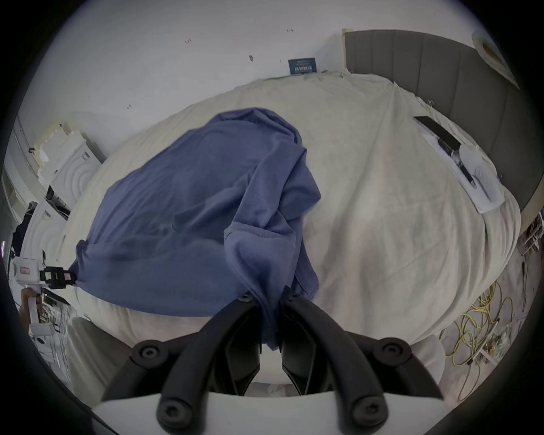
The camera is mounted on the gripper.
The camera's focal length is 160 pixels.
the spot at x=264, y=130 range from camera (inches) ... 11
the spot at x=283, y=99 range from camera (inches) ... 15
the spot at x=317, y=272 range from camera (inches) ... 6
the spot at x=163, y=223 range from camera (inches) ... 8
the spot at x=205, y=164 range from camera (inches) ... 10
the spot at x=216, y=89 range from camera (inches) ... 32
3D dist the spot at x=205, y=164 to the spot at x=283, y=99 (inches) ... 13
